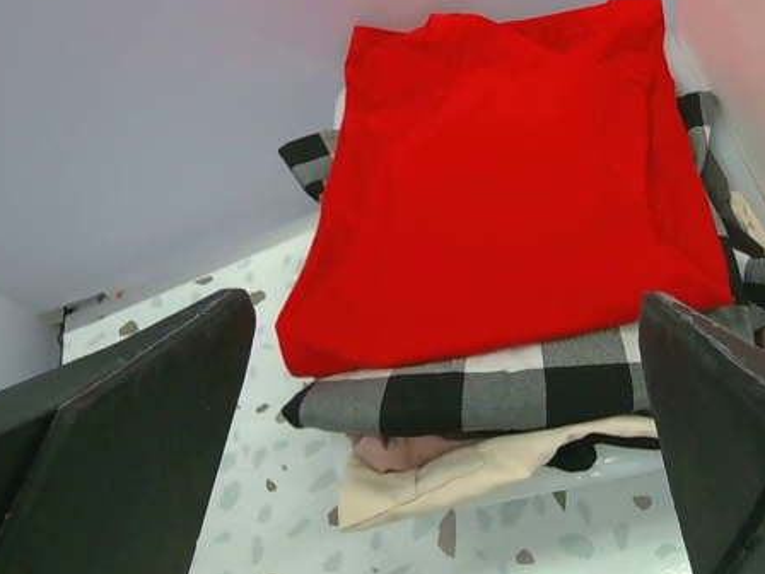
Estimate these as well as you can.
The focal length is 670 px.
**How wide does the red cloth measure in millimeters? A rough figure will do.**
237 millimetres.

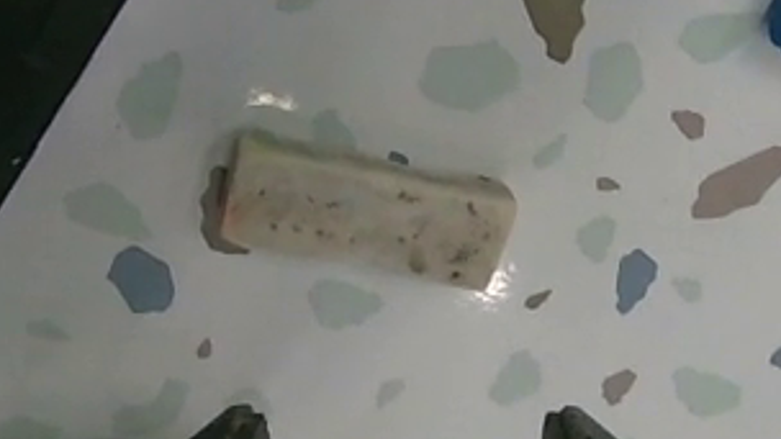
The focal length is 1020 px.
**How wide does the beige eraser measure in millimeters? A rough figure will do.**
19 millimetres.

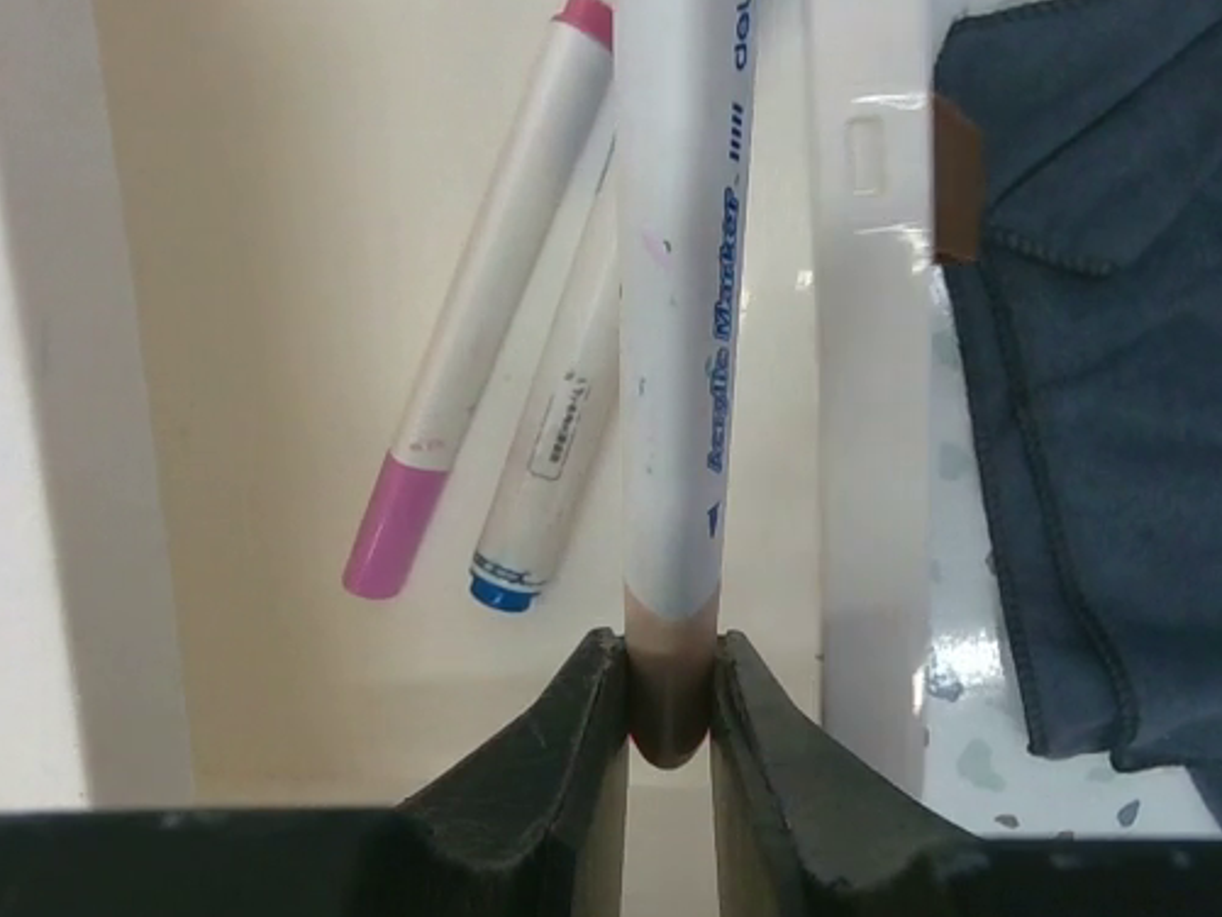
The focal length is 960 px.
**How wide does the white pen at (569, 86) measure in millimeters? A rough figure will do.**
13 millimetres.

